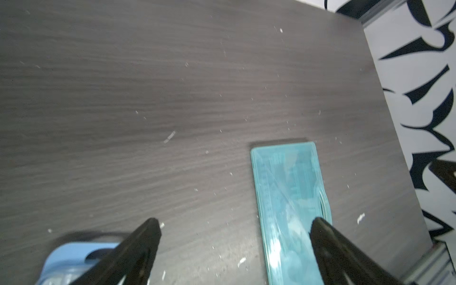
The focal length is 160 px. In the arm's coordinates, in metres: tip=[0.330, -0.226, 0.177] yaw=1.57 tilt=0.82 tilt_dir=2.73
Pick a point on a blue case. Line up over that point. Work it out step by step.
Blue case: pixel (292, 199)
Going straight down, the gripper lands at: (189, 202)
Offset right in the picture ~ 0.195 m
Offset up in the picture ~ -0.003 m
Picture right, in the arm's axes = (cos(yaw), sin(yaw)) = (cos(1.57), sin(1.57)) = (0.001, 1.000)
Picture up, in the arm's axes = (-sin(yaw), cos(yaw)) = (-1.000, 0.001)
Move = offset right * picture right + offset up * picture up = 0.195 * (0.001, 1.000) + (-0.003) * (-1.000, 0.001) = (0.003, 0.195) m
Goal = tip + move = (0.330, -0.226) + (0.003, 0.195) = (0.333, -0.031) m
Length of the move = sqrt(0.003**2 + 0.195**2) = 0.195 m
Lined up before the move (within 0.02 m)? 0.195 >= 0.02, so no
